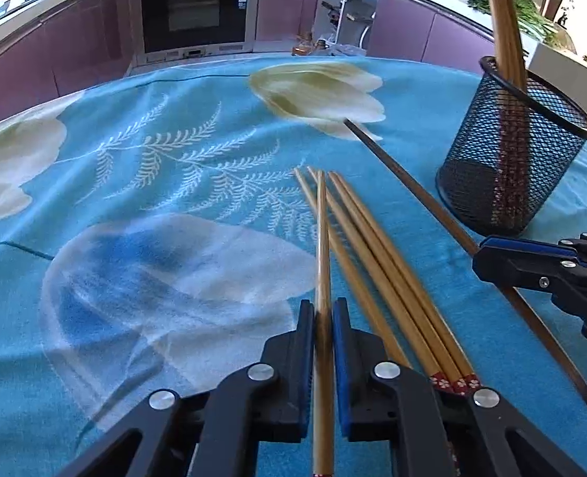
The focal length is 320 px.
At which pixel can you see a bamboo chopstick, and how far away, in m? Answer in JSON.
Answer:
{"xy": [323, 255], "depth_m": 0.156}

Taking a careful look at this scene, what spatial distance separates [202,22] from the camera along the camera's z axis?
1828 mm

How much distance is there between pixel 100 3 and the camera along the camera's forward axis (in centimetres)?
106.9

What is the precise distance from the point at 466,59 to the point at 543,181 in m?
0.843

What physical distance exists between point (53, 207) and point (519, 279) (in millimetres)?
264

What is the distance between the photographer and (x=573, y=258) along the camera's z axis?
10.7 centimetres

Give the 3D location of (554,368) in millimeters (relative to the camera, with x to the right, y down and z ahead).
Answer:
(146, 77, 127)

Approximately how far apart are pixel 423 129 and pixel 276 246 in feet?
0.595

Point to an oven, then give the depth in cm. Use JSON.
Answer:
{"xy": [200, 4], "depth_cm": 171.2}

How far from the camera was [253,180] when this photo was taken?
0.646 feet

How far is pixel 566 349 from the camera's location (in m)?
0.134

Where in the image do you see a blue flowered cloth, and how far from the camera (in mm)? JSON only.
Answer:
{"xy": [135, 203], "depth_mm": 175}

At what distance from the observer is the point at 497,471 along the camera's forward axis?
0.134ft

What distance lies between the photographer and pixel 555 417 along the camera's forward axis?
0.356 ft

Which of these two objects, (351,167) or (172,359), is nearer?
(172,359)

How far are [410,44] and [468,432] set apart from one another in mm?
1271

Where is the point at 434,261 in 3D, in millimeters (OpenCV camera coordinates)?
(80, 14, 170)

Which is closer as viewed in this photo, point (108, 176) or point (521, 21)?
point (108, 176)

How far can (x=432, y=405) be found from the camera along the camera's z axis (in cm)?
6.3

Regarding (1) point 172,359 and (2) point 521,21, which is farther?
(2) point 521,21
